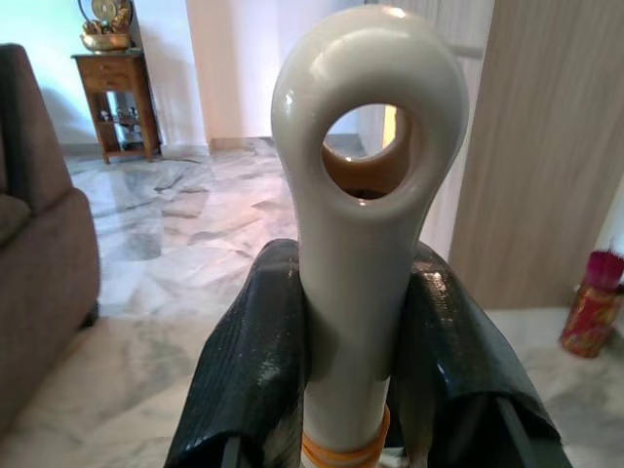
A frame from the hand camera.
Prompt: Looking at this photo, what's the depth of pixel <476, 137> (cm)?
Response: Looks like 97.4 centimeters.

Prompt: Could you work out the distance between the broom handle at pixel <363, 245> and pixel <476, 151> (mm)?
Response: ~1030 millimeters

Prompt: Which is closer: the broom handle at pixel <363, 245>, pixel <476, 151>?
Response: The broom handle at pixel <363, 245> is nearer the lens.

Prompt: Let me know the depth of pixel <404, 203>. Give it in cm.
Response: Roughly 6.0 centimeters from the viewpoint.

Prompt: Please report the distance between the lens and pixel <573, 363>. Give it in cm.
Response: Maybe 104.2 centimeters.

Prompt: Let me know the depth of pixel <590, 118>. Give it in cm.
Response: 97.0 centimeters or so.

